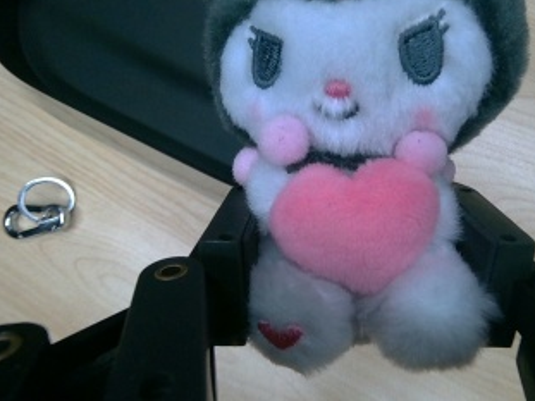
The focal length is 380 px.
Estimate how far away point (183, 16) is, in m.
0.25
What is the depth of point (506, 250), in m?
0.07
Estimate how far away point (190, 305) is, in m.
0.06
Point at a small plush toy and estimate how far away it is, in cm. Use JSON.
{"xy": [367, 76], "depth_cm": 7.2}
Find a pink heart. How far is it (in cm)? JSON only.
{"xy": [351, 222], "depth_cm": 7.2}
